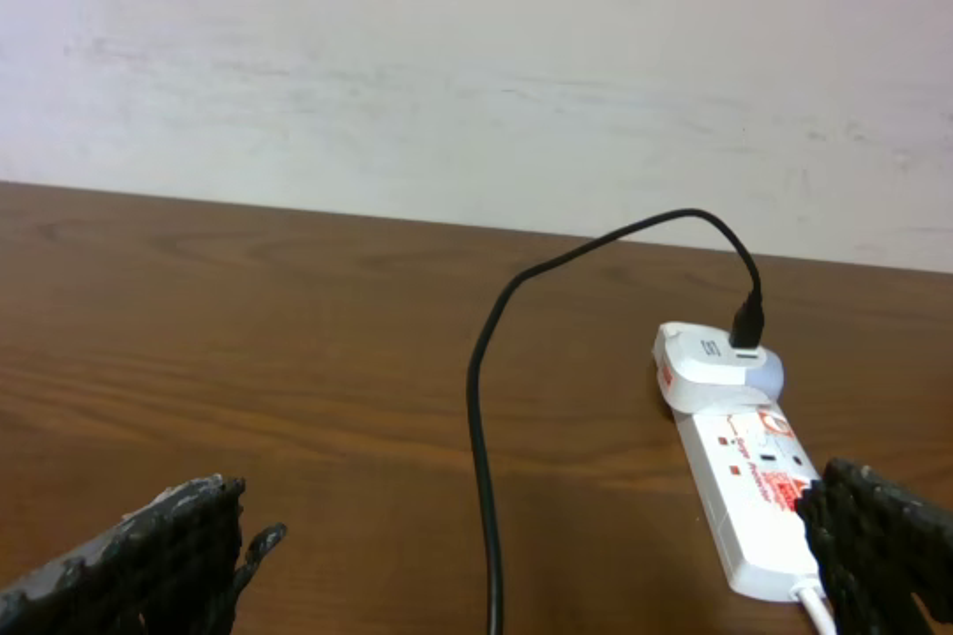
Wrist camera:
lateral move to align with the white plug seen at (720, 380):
12.3 cm to the right
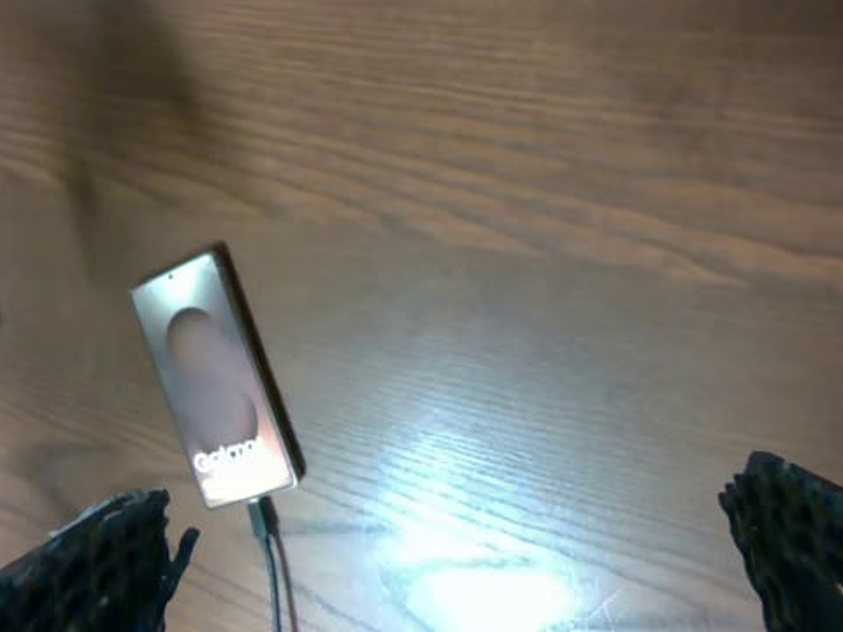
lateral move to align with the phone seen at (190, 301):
15.9 cm to the left
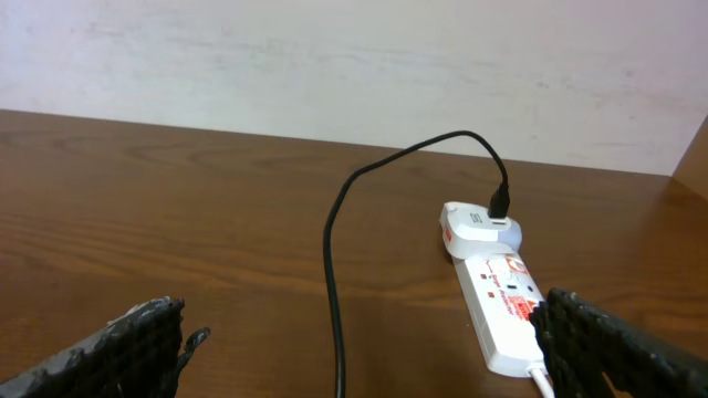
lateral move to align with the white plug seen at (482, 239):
12.3 cm to the right
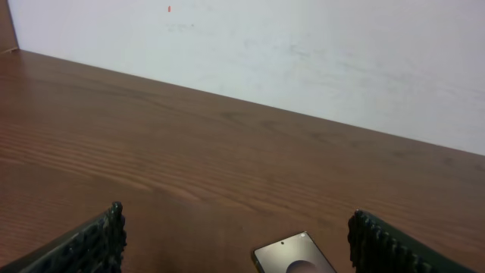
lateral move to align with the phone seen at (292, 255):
5.3 cm to the right
